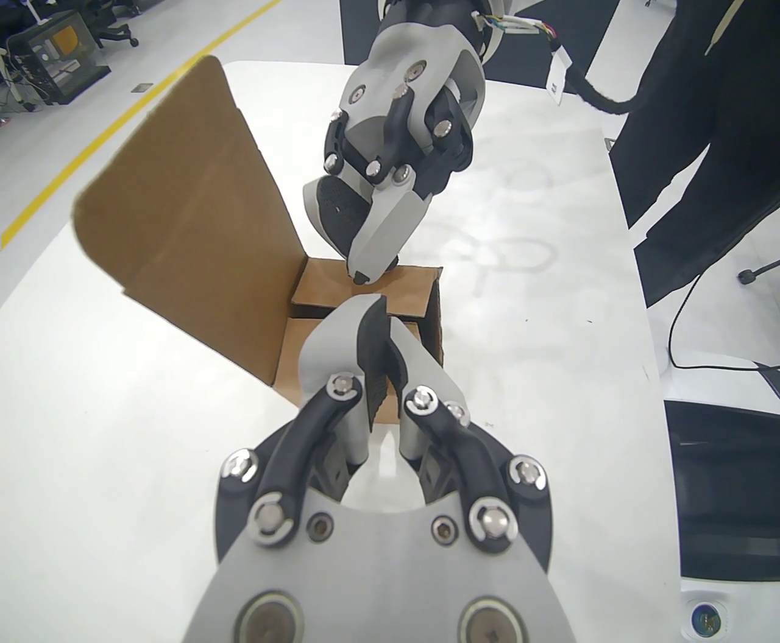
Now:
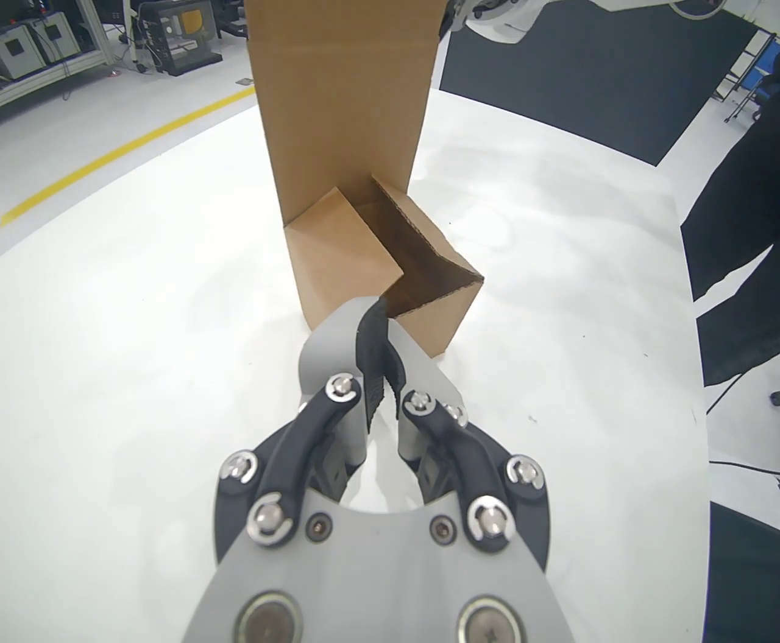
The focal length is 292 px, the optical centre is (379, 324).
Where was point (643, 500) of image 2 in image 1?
[607, 475]
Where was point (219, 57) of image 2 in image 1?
[107, 69]
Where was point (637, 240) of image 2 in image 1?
[568, 190]
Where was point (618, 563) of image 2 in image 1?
[591, 544]
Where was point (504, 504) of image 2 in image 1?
on the gripper
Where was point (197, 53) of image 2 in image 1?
[82, 72]
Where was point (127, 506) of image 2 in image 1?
[138, 618]
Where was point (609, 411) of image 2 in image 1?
[562, 394]
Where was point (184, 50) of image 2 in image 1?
[68, 74]
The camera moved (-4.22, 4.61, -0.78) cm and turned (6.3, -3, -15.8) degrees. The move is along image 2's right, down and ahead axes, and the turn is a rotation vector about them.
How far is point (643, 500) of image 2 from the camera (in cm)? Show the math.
Same point in image 1: (607, 475)
Lens distortion: too large to triangulate
Depth by eye ≈ 16.9 cm
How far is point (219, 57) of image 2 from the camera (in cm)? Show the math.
Same point in image 1: (107, 69)
Lens distortion: too large to triangulate
Depth by eye ≈ 216.9 cm
